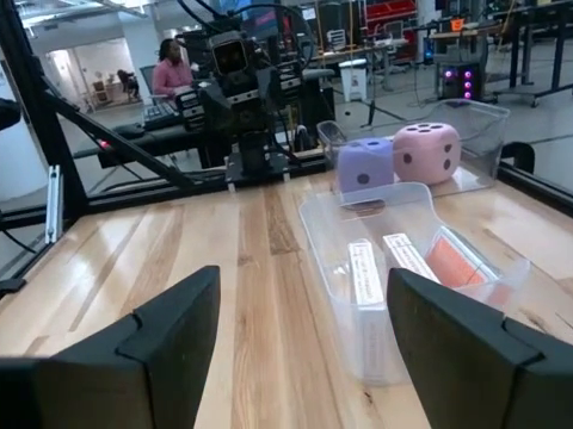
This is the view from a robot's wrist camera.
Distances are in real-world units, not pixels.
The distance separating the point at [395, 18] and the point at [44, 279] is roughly 17 feet.
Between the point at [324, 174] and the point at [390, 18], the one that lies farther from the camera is the point at [390, 18].
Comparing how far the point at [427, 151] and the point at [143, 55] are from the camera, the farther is the point at [143, 55].
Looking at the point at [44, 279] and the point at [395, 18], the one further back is the point at [395, 18].
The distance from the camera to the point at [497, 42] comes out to 16 feet.
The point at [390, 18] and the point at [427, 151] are 16 feet apart.
